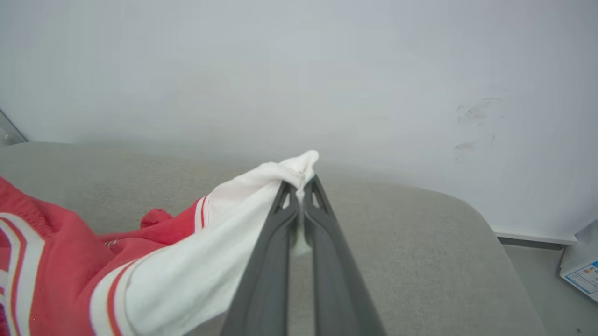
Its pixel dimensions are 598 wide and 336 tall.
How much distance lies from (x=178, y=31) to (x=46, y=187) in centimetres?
38.5

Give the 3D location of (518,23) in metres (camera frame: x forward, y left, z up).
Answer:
(0.362, -0.376, 0.241)

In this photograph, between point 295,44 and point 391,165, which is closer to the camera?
point 295,44

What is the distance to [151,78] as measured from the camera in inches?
21.04

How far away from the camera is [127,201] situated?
373mm

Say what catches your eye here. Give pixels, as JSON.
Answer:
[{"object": "box", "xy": [581, 270]}]

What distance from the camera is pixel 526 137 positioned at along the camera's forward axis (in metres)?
0.488

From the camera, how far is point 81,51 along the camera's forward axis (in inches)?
20.21

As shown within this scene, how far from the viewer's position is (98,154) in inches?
18.89

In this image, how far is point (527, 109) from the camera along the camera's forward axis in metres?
0.449

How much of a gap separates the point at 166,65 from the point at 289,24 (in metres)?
0.297

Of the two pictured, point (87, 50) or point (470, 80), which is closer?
point (470, 80)

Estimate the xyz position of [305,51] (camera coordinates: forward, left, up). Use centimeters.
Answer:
(44.8, -1.6, 22.4)

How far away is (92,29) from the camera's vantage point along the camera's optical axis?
18.76 inches

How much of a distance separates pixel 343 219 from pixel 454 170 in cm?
39.3

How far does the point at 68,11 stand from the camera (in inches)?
18.00

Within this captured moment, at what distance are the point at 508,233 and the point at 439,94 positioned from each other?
0.579m
